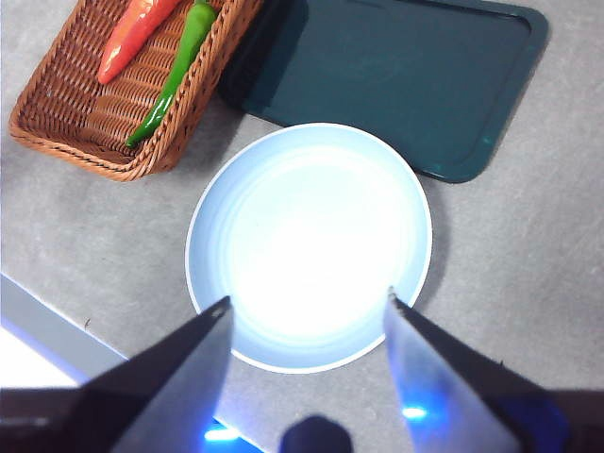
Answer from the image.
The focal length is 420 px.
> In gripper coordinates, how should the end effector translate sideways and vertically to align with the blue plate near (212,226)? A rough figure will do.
9 cm left, 7 cm down
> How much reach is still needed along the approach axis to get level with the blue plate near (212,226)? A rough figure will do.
24 cm
